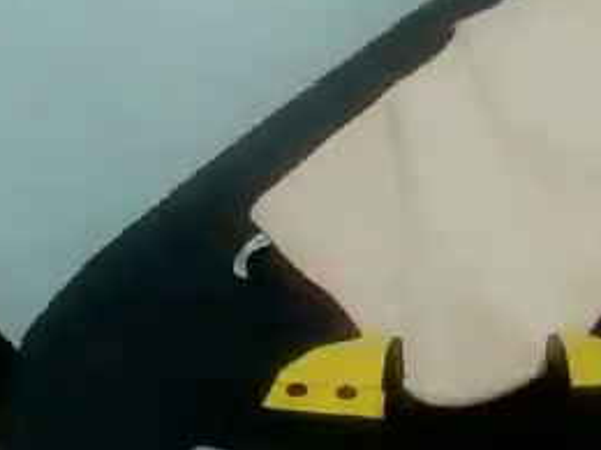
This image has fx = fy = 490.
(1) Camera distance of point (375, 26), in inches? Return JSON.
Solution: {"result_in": 29.2}
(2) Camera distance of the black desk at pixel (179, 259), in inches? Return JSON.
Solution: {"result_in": 18.5}
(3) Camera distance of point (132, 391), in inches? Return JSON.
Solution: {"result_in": 13.2}
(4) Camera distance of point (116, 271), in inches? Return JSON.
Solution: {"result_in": 22.5}
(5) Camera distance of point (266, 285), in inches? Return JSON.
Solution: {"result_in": 13.1}
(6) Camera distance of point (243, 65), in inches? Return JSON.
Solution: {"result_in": 27.2}
